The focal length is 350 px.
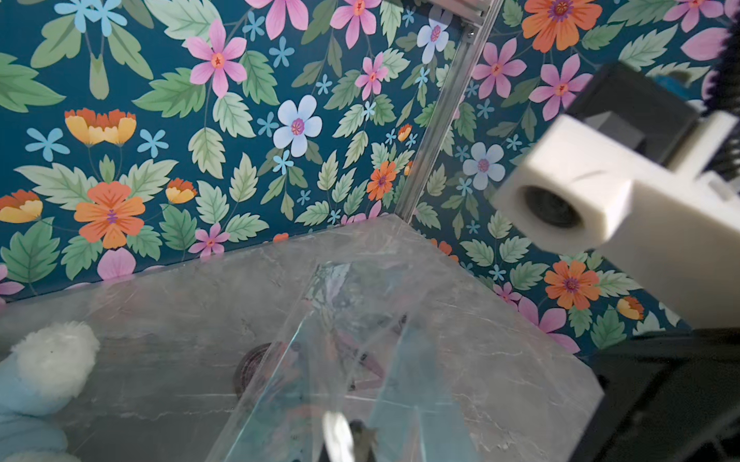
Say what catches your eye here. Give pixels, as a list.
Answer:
- floppy pouch (356,339)

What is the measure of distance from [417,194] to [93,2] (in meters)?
0.644

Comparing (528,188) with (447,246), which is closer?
(528,188)

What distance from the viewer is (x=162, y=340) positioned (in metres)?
0.375

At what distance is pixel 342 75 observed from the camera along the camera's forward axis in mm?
534

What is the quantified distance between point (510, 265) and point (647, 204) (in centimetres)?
68.1

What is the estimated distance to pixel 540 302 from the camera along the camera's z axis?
0.712 meters

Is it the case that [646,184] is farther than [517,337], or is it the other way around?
[517,337]

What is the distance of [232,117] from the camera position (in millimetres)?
446

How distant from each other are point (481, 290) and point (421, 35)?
0.445 metres

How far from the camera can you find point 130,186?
0.398 meters

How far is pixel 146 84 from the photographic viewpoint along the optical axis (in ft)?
1.186

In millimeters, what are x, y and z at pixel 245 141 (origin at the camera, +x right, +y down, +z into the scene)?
(-174, -116, 476)

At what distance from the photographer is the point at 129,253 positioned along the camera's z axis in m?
0.433

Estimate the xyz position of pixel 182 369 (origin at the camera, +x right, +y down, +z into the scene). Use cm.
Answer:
(-20.0, 13.9, 35.6)

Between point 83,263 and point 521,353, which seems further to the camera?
point 521,353

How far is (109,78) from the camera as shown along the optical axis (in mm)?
337

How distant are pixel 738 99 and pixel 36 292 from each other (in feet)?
1.872
